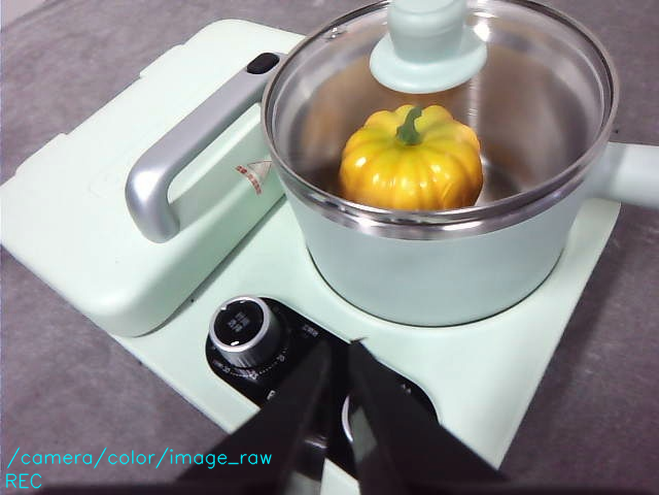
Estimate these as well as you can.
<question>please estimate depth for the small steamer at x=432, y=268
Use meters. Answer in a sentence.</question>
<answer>The small steamer at x=432, y=268 appears at a camera distance of 0.197 metres.</answer>
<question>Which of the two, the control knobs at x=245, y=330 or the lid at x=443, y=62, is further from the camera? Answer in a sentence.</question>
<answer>Of the control knobs at x=245, y=330 and the lid at x=443, y=62, the one farther from the camera is the control knobs.</answer>
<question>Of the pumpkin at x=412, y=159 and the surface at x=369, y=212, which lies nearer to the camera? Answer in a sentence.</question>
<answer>Weighing the pumpkin at x=412, y=159 against the surface at x=369, y=212 for camera distance, the nearer is the surface at x=369, y=212.</answer>
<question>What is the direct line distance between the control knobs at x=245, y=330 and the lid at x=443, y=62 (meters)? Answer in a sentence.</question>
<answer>The direct distance between the control knobs at x=245, y=330 and the lid at x=443, y=62 works out to 0.155 metres.</answer>
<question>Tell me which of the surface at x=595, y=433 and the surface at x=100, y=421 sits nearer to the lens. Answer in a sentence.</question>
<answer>Between the surface at x=100, y=421 and the surface at x=595, y=433, the nearer to the camera turns out to be the surface at x=595, y=433.</answer>
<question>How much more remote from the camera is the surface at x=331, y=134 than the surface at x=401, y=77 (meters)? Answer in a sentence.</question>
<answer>The surface at x=331, y=134 sits deeper in the scene than the surface at x=401, y=77, by 0.070 metres.</answer>
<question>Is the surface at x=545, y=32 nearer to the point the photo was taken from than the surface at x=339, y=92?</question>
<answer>yes</answer>
